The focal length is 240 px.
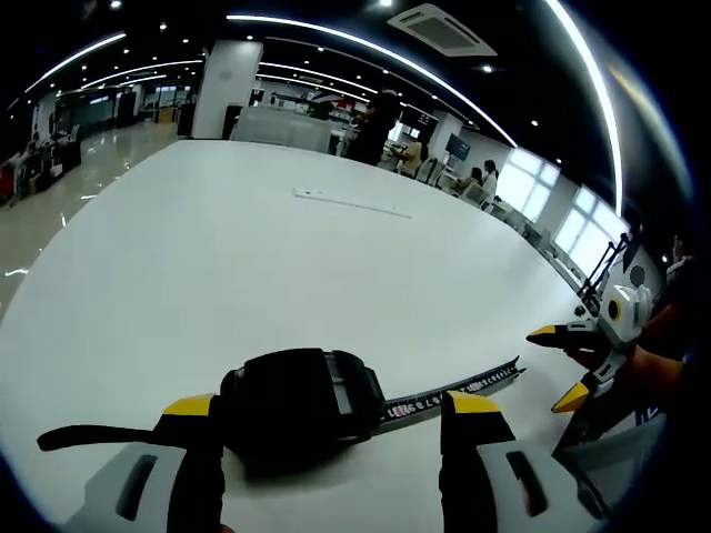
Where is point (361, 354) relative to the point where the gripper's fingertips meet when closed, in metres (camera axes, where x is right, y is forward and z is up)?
(0.012, 0.089, -0.007)

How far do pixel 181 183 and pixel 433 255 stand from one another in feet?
1.647

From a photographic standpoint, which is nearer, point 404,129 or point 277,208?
point 277,208

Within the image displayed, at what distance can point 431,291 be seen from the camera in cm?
31.7

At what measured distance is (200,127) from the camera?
3.255 meters

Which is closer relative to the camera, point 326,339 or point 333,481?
point 333,481

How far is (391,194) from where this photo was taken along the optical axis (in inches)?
24.60

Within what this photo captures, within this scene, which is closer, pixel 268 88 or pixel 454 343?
pixel 454 343

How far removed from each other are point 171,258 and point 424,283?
13.07 inches

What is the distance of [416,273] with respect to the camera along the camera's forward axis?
0.340 m

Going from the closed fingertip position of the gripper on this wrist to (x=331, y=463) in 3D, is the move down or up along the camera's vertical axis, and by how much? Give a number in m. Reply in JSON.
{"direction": "down", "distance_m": 0.066}

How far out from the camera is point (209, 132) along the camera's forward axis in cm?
343.0

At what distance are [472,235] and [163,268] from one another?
721mm

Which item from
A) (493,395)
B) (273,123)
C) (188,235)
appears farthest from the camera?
(273,123)

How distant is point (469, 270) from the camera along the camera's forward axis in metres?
0.419

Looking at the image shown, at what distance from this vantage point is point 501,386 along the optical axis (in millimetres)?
215

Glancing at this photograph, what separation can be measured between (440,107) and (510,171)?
2.679m

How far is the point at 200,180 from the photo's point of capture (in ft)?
1.233

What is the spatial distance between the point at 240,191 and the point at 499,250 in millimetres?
730

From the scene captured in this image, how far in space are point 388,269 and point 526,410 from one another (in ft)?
0.900

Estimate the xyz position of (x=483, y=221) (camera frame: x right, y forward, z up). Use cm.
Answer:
(60.5, 87.0, 26.0)

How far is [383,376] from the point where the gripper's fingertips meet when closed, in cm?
8.8

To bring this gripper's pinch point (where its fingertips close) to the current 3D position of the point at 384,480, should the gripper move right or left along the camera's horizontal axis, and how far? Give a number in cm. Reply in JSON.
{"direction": "right", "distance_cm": 2.6}

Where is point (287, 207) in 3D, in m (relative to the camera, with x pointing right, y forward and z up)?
(-0.097, 0.379, 0.126)

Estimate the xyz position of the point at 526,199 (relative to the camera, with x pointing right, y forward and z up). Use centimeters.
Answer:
(453.7, 431.9, 205.2)

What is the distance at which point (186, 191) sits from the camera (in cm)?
33.1

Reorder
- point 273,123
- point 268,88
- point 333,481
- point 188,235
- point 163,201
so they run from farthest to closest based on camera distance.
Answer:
1. point 268,88
2. point 273,123
3. point 163,201
4. point 188,235
5. point 333,481
